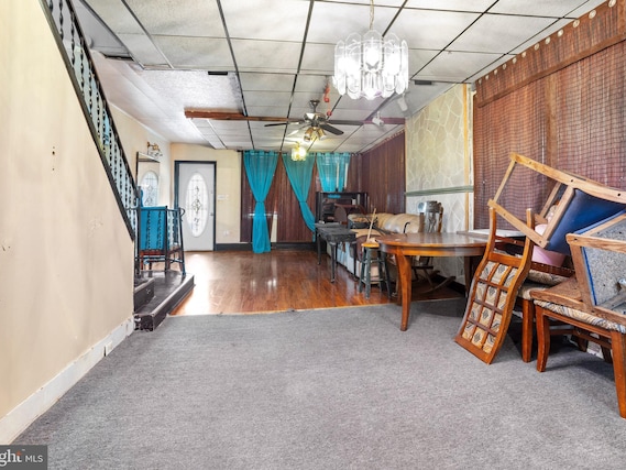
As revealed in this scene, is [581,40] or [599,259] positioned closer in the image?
[599,259]

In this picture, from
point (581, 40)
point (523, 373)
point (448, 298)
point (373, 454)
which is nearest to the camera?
point (373, 454)

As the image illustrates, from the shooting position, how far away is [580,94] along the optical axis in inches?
98.1

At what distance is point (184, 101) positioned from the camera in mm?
4985

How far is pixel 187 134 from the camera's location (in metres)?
7.38

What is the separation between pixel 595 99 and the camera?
2355 mm

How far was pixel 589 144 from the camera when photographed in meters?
2.41

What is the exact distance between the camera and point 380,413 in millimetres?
1581

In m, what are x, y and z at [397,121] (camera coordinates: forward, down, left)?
(5.68, -1.99, -1.49)

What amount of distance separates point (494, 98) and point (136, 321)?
4.16 meters

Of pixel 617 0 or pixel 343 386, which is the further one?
pixel 617 0

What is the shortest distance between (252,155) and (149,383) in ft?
23.8

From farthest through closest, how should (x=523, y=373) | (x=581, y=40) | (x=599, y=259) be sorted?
(x=581, y=40), (x=523, y=373), (x=599, y=259)

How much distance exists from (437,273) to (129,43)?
4.39 meters

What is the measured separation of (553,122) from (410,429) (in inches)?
109

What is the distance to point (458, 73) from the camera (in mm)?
3627

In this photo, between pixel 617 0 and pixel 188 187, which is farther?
pixel 188 187

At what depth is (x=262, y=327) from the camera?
2.88 meters

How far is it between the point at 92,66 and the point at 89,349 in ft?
6.24

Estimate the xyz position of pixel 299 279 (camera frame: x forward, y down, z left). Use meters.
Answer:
(5.01, 0.67, 0.19)

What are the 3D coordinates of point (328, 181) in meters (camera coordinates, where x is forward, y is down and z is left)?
(8.76, -1.45, -0.43)

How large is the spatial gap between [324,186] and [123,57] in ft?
19.0

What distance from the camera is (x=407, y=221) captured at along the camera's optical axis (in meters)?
4.84
